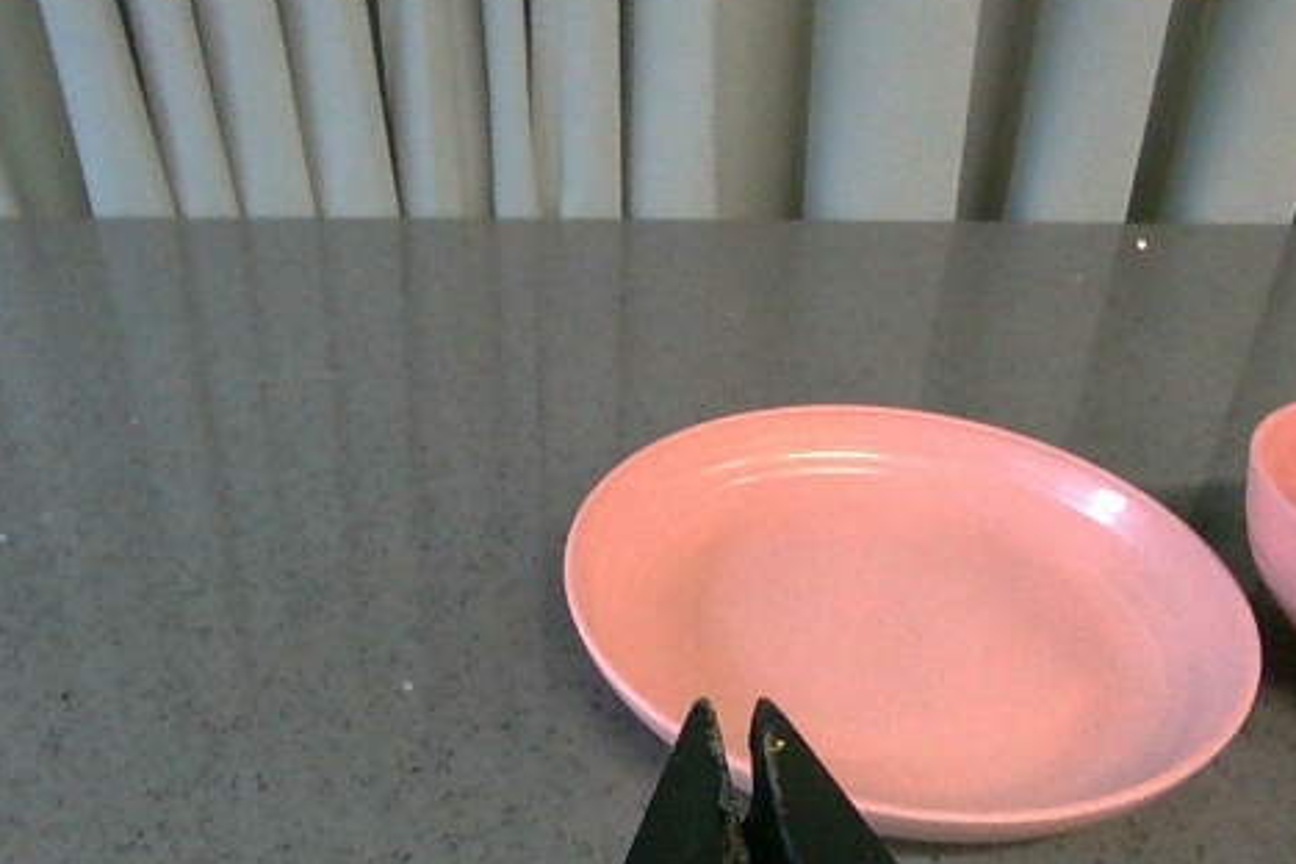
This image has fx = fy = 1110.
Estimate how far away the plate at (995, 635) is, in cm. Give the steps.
Actual size ~ 18.6 cm
Edge pixels: (576, 513), (1238, 726)
Size in the image = sqrt((1238 - 576)**2 + (726 - 513)**2) = 695 px
Depth = focal length * actual size / size in the image = 1110 * 18.6 / 695 = 29.7 cm
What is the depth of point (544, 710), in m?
0.309
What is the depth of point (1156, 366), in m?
0.515
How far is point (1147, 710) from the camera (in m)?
0.297
